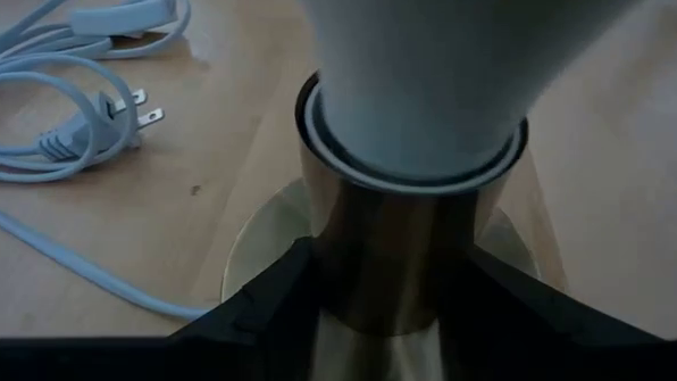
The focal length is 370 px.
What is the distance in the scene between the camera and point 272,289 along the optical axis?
0.074m

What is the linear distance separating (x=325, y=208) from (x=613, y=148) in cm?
16.1

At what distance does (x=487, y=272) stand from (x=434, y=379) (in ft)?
0.110

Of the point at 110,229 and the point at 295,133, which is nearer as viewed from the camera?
the point at 110,229

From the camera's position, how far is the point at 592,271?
4.92 inches

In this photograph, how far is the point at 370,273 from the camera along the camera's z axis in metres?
0.077

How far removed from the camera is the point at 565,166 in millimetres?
157

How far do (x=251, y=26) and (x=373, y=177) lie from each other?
0.222 m

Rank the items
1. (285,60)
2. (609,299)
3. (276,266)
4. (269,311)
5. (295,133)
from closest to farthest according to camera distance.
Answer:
(269,311)
(276,266)
(609,299)
(295,133)
(285,60)

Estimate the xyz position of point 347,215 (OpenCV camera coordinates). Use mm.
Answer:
(2, 5, 67)

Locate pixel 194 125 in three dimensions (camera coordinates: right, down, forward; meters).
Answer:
(-0.069, -0.031, 0.180)

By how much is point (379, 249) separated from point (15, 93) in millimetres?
228

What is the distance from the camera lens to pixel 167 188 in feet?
0.508

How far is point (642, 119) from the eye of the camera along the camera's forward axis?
17.6 centimetres

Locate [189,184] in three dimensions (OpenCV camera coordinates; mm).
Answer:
(-63, -2, 156)

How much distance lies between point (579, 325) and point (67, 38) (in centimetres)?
27.7

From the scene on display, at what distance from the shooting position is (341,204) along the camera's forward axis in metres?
0.065

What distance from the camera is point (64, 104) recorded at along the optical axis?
192 millimetres

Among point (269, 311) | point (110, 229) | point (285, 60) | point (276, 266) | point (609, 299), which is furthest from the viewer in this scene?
point (285, 60)

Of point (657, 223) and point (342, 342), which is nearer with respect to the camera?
point (342, 342)

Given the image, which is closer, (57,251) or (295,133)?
(57,251)

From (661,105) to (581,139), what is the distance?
5.9cm

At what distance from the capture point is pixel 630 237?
134 millimetres
